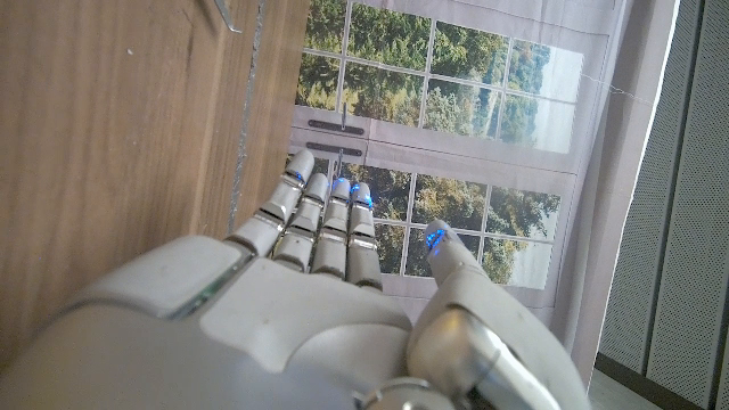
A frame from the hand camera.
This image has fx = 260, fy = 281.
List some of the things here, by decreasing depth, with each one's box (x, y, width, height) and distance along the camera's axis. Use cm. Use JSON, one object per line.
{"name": "grey perforated panel", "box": [599, 0, 99, 372], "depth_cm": 115.7}
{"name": "window print curtain", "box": [290, 0, 385, 380], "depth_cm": 63.0}

